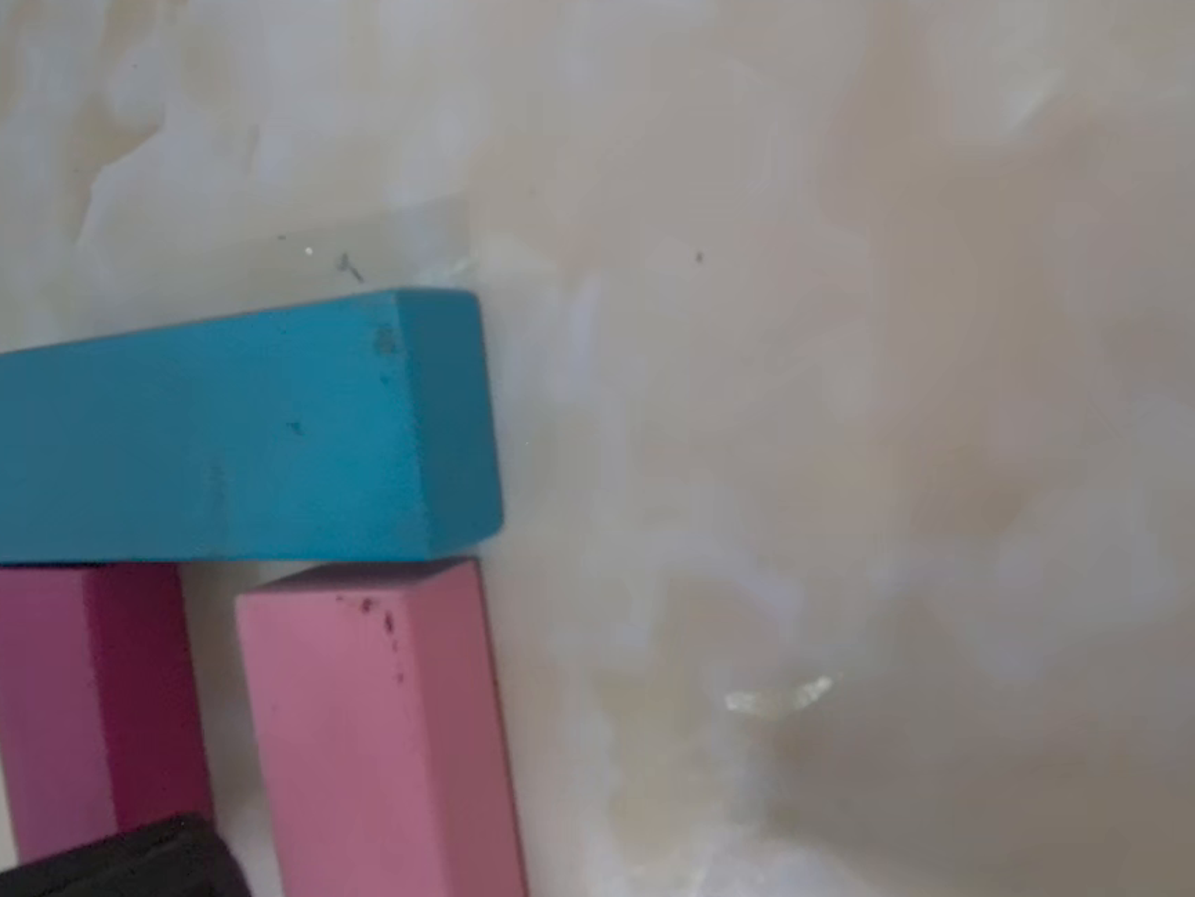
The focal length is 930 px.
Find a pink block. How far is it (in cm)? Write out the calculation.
Position in the image: (369, 654)
Edges: (279, 850), (514, 815)
Size in pixels = √((514 - 279)² + (850 - 815)²) = 238 px
Physical size ≈ 3.0 cm
Distance from the camera = focal length × physical size / size in pixels = 930 × 3.0 / 238 = 11.7 cm
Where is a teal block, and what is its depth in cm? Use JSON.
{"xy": [268, 434], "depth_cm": 11.3}
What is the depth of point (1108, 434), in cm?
9.0
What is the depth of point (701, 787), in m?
0.111
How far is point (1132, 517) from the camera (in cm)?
9.0
